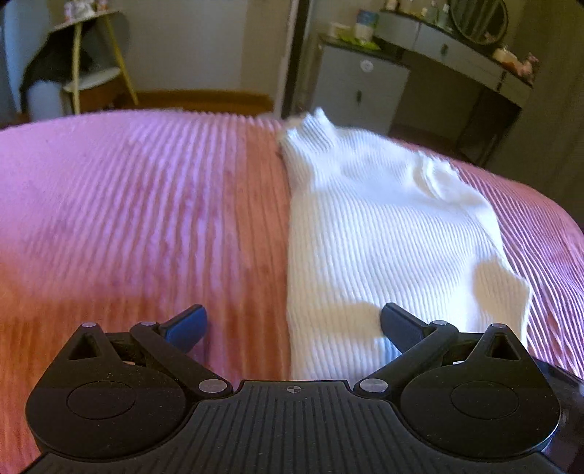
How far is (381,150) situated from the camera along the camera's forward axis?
11.57 inches

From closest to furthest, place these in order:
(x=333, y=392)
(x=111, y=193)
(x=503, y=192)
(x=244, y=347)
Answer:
1. (x=333, y=392)
2. (x=244, y=347)
3. (x=111, y=193)
4. (x=503, y=192)

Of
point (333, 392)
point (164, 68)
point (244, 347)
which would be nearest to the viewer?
point (333, 392)

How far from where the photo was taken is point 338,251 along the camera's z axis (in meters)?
0.180

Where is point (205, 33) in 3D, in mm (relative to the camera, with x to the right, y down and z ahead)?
(-493, -1187, 1162)

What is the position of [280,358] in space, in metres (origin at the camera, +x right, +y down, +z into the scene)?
(-0.008, 0.075, 0.168)

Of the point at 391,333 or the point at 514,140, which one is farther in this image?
the point at 514,140

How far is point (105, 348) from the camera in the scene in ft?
0.223

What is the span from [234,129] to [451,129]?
180.3 cm

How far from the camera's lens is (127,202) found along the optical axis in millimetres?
228

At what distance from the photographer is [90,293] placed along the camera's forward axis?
0.547 feet

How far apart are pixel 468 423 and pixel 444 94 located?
1.883 meters

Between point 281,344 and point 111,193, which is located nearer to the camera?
point 281,344

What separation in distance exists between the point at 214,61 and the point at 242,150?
144.8cm

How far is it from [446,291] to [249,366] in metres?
0.144

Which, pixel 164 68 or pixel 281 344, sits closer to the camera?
pixel 281 344

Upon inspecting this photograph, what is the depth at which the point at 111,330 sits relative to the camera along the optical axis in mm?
154

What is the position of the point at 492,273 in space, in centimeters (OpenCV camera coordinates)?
(16.8, 2.6, 18.4)

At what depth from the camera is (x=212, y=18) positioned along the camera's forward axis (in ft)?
3.591

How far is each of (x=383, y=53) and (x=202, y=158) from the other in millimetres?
1166

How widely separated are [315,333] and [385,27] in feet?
4.542

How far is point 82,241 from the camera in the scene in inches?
7.57

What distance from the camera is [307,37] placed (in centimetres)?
104.2
